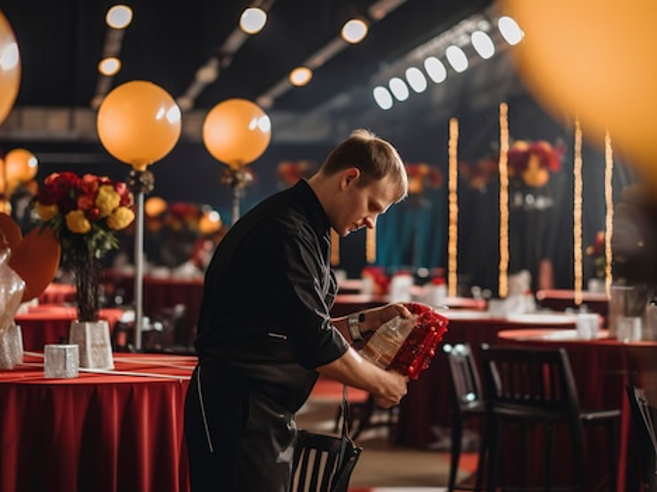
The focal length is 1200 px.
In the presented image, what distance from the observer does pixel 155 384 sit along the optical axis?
3.38 meters

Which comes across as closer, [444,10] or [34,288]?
[34,288]

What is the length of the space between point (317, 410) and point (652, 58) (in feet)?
26.7

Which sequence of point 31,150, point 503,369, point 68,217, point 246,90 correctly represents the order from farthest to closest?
point 31,150 > point 246,90 > point 503,369 > point 68,217

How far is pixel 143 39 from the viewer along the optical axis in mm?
14203

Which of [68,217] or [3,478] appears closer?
[3,478]

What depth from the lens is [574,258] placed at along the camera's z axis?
41.0 feet

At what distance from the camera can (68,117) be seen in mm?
25191

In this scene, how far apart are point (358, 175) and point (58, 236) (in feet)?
5.67

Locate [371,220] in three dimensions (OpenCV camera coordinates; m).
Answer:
(0.10, -0.06, 2.66)

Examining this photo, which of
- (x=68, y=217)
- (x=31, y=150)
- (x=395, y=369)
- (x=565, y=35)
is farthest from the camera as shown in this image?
(x=31, y=150)

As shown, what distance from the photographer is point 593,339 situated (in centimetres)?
568

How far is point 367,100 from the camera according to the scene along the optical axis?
22248 mm

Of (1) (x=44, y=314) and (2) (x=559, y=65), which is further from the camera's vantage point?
(1) (x=44, y=314)

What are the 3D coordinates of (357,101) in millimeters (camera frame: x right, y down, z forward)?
(548, -2751, 22748)

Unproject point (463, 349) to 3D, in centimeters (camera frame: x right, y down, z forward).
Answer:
(63, 48, 556)

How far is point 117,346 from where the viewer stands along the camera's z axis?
469 cm

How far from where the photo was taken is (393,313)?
2759 millimetres

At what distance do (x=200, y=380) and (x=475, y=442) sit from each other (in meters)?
5.03

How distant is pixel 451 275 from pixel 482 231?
1.79 m

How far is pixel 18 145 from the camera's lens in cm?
2532

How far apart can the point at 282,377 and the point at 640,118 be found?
1.90 metres

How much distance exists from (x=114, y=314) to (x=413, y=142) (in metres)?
12.4
